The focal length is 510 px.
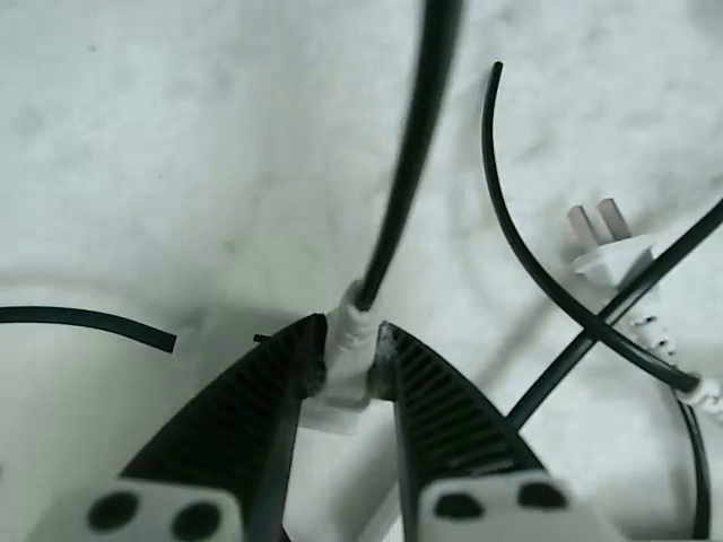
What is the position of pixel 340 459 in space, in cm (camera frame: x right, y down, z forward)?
(-1.0, 5.8, 15.7)

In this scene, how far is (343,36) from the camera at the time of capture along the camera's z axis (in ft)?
0.57

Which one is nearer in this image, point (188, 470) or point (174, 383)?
point (188, 470)

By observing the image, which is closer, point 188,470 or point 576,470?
point 188,470

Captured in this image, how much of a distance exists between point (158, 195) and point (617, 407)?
16.4cm

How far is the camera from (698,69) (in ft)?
0.58

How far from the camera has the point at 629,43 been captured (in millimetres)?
177

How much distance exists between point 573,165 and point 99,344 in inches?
6.51

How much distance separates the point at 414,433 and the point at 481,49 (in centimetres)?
13.7

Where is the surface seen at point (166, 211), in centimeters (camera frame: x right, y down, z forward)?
(-6.8, -2.0, 16.9)

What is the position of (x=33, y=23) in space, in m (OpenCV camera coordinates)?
(-0.114, -0.083, 0.170)

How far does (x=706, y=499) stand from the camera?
0.522 feet

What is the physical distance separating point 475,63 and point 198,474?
0.15 metres

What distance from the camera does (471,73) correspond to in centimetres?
17.5

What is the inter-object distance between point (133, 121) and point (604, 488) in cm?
19.3

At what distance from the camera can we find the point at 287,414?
0.341 feet

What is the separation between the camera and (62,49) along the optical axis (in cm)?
17.1

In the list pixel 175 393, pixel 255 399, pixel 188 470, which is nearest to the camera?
pixel 188 470

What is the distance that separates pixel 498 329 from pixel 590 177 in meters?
0.06

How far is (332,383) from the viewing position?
131mm

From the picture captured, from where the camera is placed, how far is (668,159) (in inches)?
6.87

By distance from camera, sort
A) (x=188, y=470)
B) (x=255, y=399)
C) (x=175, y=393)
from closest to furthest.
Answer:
1. (x=188, y=470)
2. (x=255, y=399)
3. (x=175, y=393)

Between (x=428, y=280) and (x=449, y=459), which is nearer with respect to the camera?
(x=449, y=459)
